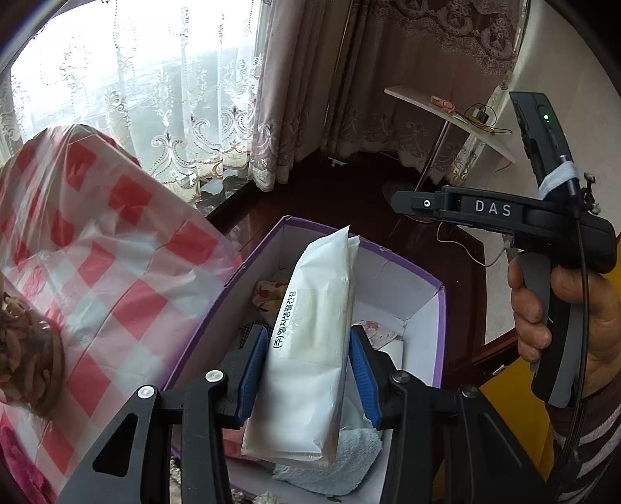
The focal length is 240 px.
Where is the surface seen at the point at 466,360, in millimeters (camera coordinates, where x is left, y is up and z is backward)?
(-732, -424, -856)

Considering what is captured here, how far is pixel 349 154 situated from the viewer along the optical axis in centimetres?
153.2

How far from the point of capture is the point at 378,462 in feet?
0.68

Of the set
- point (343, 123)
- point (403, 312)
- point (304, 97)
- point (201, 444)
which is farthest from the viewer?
point (343, 123)

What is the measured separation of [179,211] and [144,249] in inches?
2.62

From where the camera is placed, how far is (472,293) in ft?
3.54

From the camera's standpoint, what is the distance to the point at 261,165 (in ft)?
3.46

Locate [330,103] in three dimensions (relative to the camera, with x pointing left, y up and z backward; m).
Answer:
(-0.153, 1.036, -1.249)

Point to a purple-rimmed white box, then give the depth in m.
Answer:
(392,283), 0.335 m

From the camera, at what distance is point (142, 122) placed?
0.55 metres

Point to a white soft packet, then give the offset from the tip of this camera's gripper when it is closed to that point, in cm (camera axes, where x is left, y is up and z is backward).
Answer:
(318, 295), offset (-0.6, 2.2, 2.0)

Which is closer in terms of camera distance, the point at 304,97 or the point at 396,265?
the point at 396,265

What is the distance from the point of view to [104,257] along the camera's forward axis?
233 mm

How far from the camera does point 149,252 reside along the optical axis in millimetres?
243

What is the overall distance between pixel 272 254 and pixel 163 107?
2.409ft

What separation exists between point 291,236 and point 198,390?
28.2cm

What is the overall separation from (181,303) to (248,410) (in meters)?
0.19

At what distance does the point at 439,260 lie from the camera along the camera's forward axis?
1.18 meters

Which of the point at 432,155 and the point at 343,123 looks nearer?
the point at 432,155
